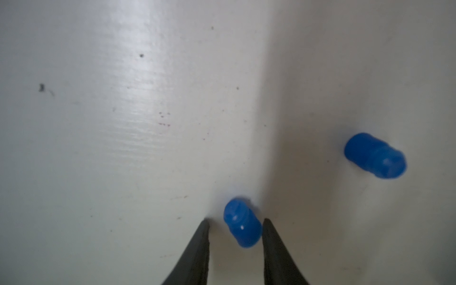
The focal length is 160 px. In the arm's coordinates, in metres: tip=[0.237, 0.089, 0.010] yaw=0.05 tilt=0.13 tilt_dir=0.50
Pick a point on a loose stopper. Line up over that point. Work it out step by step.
Loose stopper: pixel (243, 224)
Where the gripper would land: (231, 222)
Offset right in the image ≈ 0.004 m
Offset up in the image ≈ 0.020 m
Image right, in the arm's axes = (cos(yaw), sin(yaw)) = (cos(0.05), sin(0.05)) = (0.999, 0.050)
Image up, in the arm's axes = (-sin(yaw), cos(yaw)) = (-0.050, 0.999)
Move = offset right · image right + offset up · image up = 0.004 · (0.999, 0.050) + 0.020 · (-0.050, 0.999) = (0.003, 0.020) m
Target = tip + move = (0.237, 0.089) + (0.003, 0.020) = (0.240, 0.109) m
Length of the move = √(0.003² + 0.020²) = 0.02022 m
Lined up already (within 0.02 m)? 0.02022 ≥ 0.02, so no
